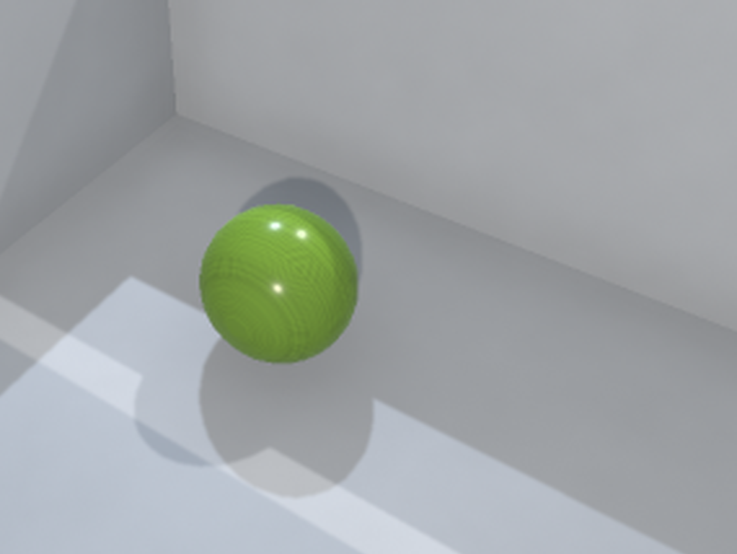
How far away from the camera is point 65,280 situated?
1.381ft

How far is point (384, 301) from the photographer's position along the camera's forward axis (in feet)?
1.40

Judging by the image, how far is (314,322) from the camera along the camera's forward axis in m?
0.36

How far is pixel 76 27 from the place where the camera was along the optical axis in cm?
41.5

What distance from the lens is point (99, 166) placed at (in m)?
0.47

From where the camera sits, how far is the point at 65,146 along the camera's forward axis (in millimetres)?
442

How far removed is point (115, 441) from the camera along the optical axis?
0.36m

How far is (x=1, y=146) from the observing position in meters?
0.40
